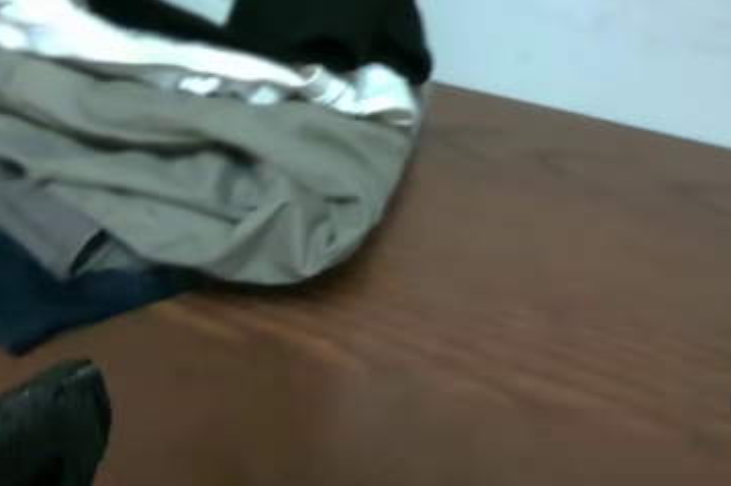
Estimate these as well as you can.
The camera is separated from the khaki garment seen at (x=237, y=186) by 11.8 inches.
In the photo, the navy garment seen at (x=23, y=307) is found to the left of the gripper.
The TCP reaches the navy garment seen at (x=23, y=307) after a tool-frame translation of 6.9 inches left, 4.5 inches down and 6.3 inches forward.
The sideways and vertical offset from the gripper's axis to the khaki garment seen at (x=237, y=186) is 3.3 inches left and 2.9 inches down.
